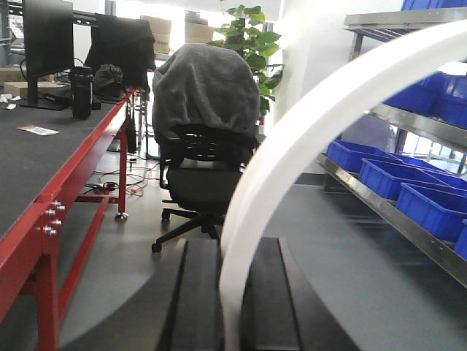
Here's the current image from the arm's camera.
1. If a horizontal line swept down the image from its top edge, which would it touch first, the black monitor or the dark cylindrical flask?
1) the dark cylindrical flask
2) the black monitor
2
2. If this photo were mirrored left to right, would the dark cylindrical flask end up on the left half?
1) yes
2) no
2
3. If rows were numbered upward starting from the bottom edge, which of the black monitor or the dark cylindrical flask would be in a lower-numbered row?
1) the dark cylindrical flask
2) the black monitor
1
